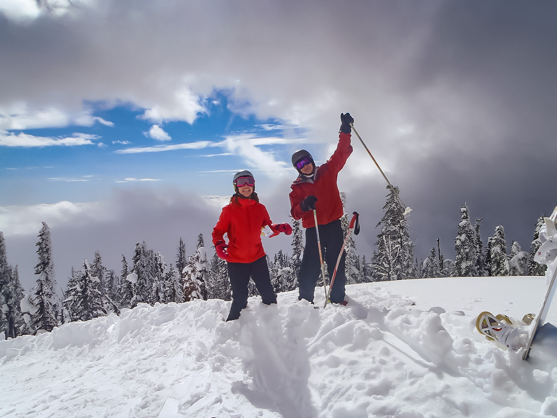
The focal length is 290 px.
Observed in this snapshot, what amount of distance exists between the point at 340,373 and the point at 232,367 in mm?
1569

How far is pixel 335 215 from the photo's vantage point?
532cm

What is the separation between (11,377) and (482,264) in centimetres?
3112

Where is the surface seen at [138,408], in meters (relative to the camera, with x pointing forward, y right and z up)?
(3.15, -1.50, -2.14)

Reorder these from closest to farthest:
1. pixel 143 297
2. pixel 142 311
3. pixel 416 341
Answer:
pixel 416 341
pixel 142 311
pixel 143 297

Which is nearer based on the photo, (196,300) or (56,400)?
(56,400)

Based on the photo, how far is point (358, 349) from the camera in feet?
11.0

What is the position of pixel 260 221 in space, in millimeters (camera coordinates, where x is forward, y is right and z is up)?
(5371, -327, -233)

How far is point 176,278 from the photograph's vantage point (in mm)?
27641

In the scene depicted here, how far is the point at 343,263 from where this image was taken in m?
5.32

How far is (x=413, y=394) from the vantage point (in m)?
2.55

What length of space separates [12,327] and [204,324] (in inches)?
1500

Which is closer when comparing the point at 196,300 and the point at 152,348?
the point at 152,348

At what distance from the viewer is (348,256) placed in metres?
21.7

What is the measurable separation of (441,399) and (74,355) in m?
6.54

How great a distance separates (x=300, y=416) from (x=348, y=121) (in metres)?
4.49

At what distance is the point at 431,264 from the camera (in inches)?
1633

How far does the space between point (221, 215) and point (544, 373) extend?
444cm

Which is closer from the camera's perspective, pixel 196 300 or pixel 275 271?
pixel 196 300

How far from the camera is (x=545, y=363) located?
2.50m

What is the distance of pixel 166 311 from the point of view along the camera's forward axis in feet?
21.9

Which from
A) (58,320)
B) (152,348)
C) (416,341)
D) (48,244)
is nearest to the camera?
(416,341)

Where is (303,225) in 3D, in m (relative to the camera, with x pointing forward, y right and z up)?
(5.51, 0.47, -0.32)
